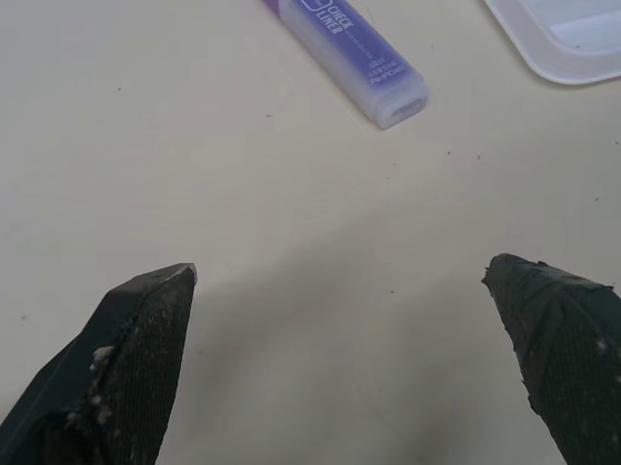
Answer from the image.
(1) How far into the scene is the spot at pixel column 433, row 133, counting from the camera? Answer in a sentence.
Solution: The image puts the spot at pixel column 433, row 133 at a depth of 18.4 centimetres.
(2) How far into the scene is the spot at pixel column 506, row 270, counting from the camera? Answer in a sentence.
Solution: The image puts the spot at pixel column 506, row 270 at a depth of 9.4 centimetres.
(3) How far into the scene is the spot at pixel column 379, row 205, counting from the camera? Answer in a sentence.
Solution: The image puts the spot at pixel column 379, row 205 at a depth of 16.8 centimetres.
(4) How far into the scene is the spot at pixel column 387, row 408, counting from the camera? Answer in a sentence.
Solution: The image puts the spot at pixel column 387, row 408 at a depth of 13.3 centimetres.
